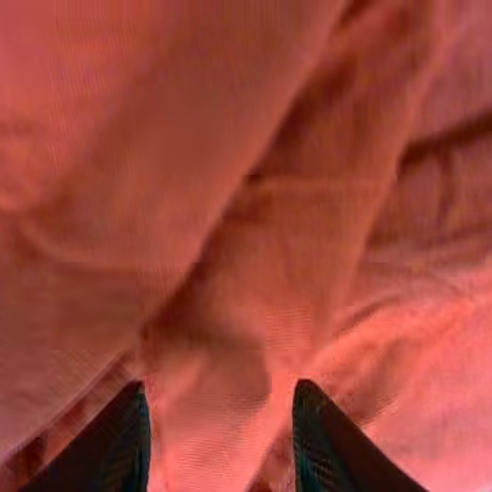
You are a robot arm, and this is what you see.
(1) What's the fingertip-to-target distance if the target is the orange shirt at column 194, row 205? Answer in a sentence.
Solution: The Euclidean distance from the gripper fingertips to the orange shirt at column 194, row 205 is 2 inches.
